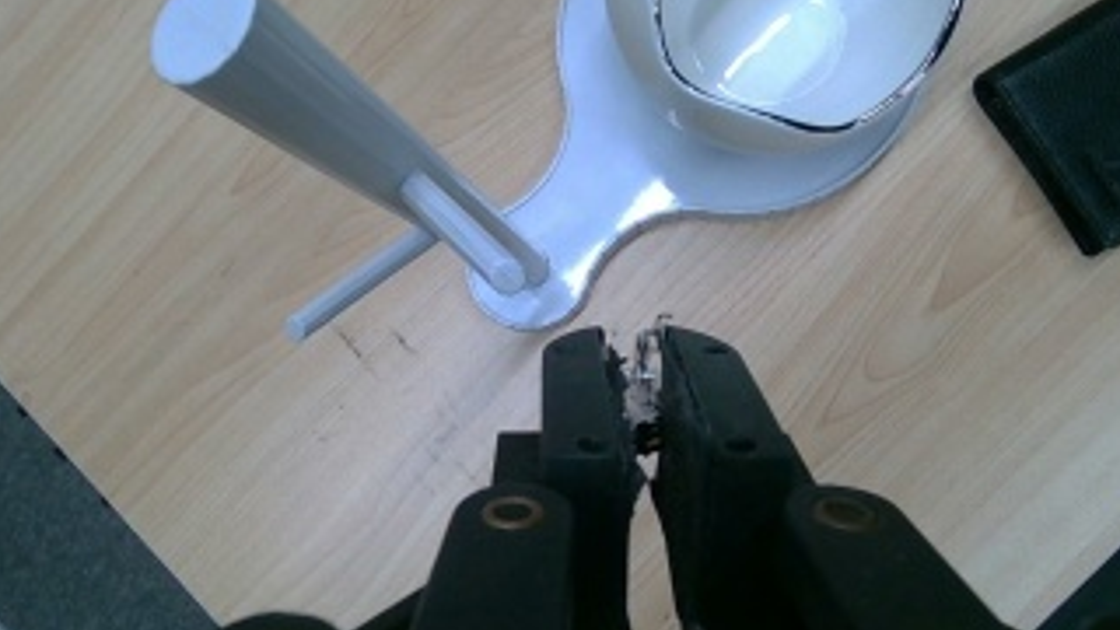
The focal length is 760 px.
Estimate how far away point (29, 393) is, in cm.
39.7
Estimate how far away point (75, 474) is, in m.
1.073
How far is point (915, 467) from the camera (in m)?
0.340
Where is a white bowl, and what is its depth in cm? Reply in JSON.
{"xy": [782, 26], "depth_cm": 34.1}
